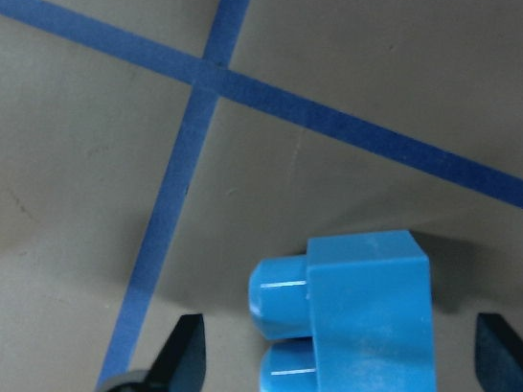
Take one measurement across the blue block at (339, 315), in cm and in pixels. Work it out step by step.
Real size ≈ 5.8 cm
Endpoints: (254, 320), (431, 310)
Size in the image = √((431 - 254)² + (320 - 310)²) = 177 px
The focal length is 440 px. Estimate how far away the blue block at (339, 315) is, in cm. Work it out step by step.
Distance from the camera = focal length · real size / size in the image = 440 · 5.8 / 177 = 14.4 cm
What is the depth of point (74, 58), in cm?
16.0
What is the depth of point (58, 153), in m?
0.164
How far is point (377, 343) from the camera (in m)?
0.140
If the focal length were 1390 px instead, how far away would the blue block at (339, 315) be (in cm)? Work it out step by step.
Distance from the camera = focal length · real size / size in the image = 1390 · 5.8 / 177 = 45.5 cm
